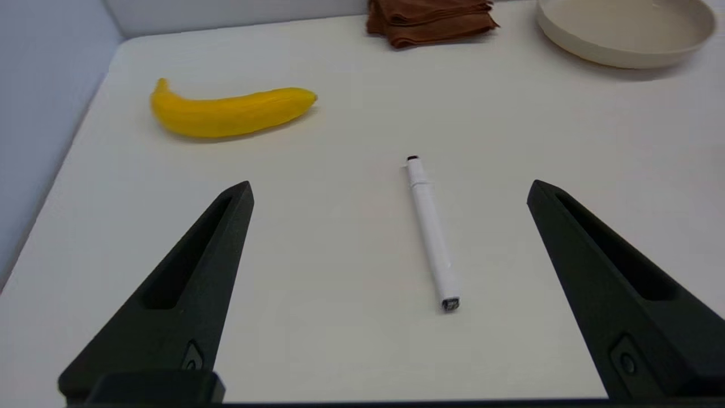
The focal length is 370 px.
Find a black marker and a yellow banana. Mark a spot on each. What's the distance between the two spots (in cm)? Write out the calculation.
Black marker: at (432, 231), depth ≈ 31.9 cm
Yellow banana: at (226, 112), depth ≈ 38.3 cm
Offset in the image plane ≈ 23.8 cm
Depth offset = 38.3 - 31.9 = 6.4 cm
Straight-line distance = √(offset in the image plane² + depth offset²) = √(23.8² + 6.4²) = 24.6 cm
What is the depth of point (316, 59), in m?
0.487
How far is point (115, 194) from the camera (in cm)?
36.0
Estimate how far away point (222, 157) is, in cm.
38.6
